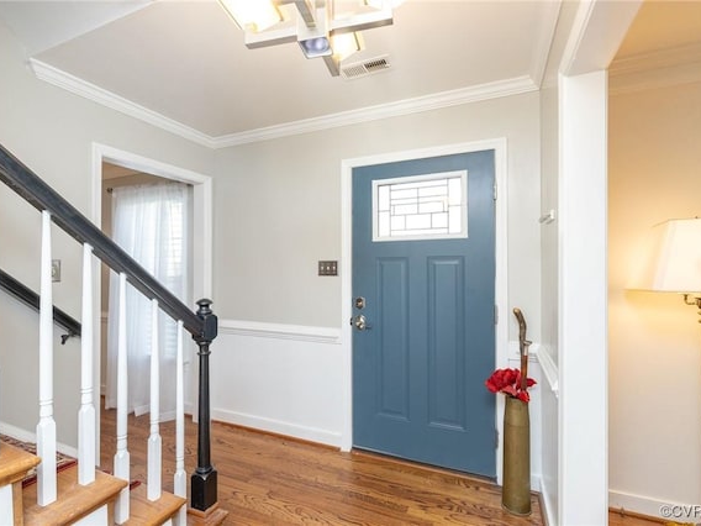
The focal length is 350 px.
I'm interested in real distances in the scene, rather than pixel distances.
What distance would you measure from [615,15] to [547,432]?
181 centimetres

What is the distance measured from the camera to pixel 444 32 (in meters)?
1.70

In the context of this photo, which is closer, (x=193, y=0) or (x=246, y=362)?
(x=193, y=0)

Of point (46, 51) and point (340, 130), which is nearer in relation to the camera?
point (46, 51)

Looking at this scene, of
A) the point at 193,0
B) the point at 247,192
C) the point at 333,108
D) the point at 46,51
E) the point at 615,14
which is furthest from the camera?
the point at 247,192

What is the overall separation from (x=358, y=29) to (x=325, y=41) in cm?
11

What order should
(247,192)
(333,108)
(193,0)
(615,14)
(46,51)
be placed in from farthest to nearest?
(247,192)
(333,108)
(46,51)
(193,0)
(615,14)

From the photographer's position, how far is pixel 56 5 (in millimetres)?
1630

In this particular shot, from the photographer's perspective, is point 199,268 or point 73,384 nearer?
point 73,384

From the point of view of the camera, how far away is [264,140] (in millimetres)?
2831

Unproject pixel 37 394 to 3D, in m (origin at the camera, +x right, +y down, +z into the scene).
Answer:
(-1.69, 0.71, 1.86)

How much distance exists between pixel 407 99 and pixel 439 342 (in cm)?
160

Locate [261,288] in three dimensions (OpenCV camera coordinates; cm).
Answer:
(-73, 21, 284)

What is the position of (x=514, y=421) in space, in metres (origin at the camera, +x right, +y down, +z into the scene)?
(0.87, 0.85, 1.92)

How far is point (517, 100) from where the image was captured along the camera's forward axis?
215 cm

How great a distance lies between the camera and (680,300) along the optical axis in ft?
6.08

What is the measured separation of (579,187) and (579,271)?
318 mm

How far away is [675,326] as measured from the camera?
1854 mm

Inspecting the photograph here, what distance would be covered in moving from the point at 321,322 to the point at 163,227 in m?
1.74

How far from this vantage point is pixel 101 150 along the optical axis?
221cm

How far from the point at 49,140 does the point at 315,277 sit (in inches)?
70.5

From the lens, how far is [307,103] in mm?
2382

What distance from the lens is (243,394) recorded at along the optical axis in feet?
9.42
